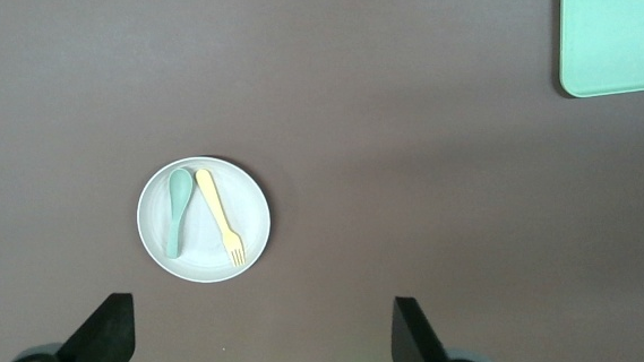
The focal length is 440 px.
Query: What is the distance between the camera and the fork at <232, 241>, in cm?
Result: That's 67.8 cm.
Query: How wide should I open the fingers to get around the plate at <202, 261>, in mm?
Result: Looks like 200 mm.
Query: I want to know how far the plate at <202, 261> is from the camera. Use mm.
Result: It's 690 mm away.
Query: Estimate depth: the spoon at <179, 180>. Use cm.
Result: Somewhere near 64.8 cm.
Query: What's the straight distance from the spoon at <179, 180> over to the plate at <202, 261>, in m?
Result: Roughly 0.139 m.
